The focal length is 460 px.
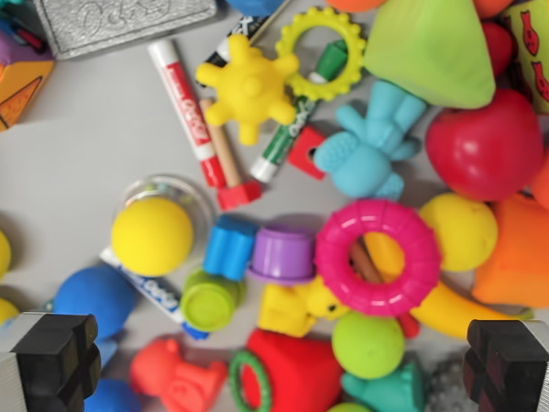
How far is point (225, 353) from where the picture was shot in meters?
0.452

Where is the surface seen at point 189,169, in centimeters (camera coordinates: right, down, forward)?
(-7.2, -3.1, 39.7)

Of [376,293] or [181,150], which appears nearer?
[376,293]

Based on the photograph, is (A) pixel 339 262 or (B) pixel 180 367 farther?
(B) pixel 180 367

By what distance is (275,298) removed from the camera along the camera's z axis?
1.275 feet

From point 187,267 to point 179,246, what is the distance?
0.063 m

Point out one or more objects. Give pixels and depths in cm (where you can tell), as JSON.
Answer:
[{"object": "blue ball", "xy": [95, 300], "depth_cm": 38.2}, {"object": "bin floor", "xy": [71, 160], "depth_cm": 40.2}, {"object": "yellow spiky ball", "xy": [249, 86], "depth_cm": 30.6}, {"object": "red block", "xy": [300, 375], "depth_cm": 39.4}, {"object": "red marker", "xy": [188, 112], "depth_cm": 36.7}, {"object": "pink ring", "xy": [378, 258]}]

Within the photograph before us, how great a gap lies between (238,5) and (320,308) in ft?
0.798

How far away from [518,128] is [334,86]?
0.427ft

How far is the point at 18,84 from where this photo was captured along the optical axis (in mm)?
344

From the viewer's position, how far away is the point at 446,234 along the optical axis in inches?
13.64

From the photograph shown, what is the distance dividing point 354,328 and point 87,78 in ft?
0.977

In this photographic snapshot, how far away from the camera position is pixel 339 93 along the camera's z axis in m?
0.347

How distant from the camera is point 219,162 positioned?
38.3 centimetres

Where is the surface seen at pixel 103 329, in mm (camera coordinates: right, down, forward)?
(-141, 102, 389)

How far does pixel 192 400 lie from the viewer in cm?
41.9

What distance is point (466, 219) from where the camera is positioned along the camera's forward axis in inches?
13.61

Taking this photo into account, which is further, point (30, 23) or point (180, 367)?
point (180, 367)
